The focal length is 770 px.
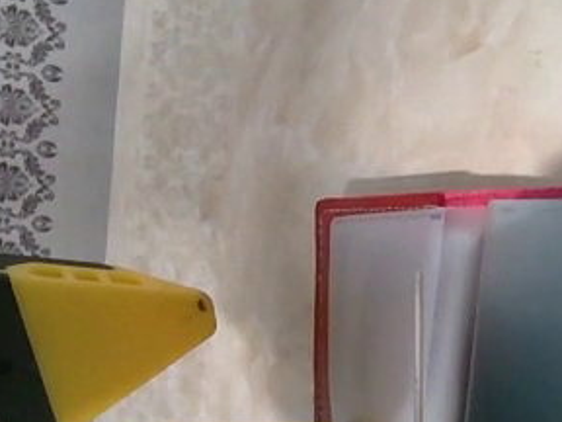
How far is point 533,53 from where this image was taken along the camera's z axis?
0.14 meters

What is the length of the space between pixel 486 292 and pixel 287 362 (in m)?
0.12

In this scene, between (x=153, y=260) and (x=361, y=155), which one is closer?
(x=361, y=155)

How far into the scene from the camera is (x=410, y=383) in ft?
0.47

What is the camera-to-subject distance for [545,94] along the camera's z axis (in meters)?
0.13

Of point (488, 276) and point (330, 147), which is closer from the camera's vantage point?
point (488, 276)

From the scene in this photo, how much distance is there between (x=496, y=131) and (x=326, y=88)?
89 millimetres

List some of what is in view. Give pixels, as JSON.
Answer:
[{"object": "credit card", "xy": [418, 421]}]

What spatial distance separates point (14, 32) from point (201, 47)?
32.9 cm

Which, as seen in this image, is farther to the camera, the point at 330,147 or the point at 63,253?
the point at 63,253

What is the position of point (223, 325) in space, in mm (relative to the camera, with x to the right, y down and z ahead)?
(-22, 45, 305)

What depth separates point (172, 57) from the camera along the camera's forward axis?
0.43 m

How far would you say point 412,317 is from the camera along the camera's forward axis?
14.3 cm

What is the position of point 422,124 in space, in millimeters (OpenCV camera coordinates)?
(32, -19, 173)

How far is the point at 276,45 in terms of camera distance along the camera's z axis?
275mm

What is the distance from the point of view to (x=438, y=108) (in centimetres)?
16.7

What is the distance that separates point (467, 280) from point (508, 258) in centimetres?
1.2

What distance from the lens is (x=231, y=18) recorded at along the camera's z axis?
0.33 meters
